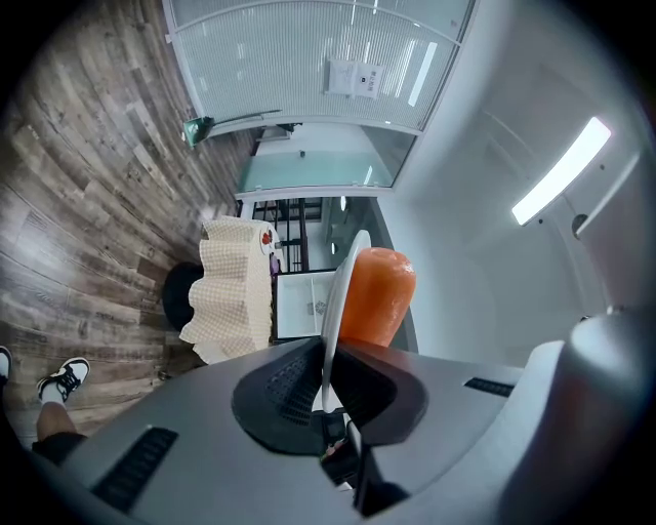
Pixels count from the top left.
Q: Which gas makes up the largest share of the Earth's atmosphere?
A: Nitrogen
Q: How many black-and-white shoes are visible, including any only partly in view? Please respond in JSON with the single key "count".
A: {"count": 2}
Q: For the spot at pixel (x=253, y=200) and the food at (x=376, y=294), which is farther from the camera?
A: The more distant is the spot at pixel (x=253, y=200).
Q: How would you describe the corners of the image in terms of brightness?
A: Dark, with heavy vignetting
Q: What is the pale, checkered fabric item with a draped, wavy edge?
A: A tablecloth
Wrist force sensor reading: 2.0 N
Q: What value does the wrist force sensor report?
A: 2.0 N
